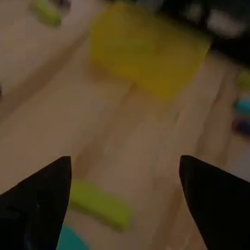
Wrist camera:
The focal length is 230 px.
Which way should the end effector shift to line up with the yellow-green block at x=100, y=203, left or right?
Left.
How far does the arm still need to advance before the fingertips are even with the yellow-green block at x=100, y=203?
11.1 cm.
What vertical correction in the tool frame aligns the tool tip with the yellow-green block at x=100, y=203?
11.1 cm down.
